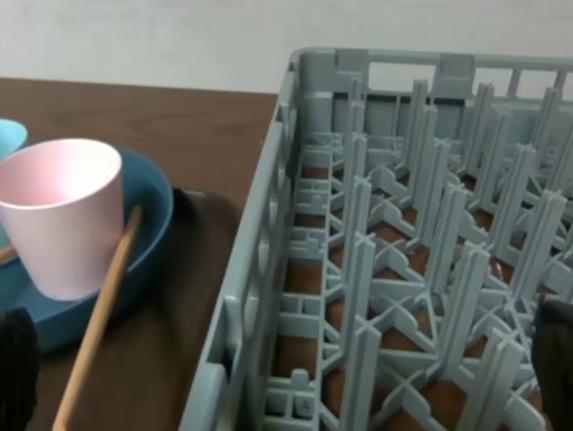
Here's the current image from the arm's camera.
What's the remaining forward stroke to the cup at <56, 183>? In centimetres, please.
roughly 22.0 cm
The cup at <56, 183> sideways from the fingers: how far? In centimetres, please.
14.4 cm to the left
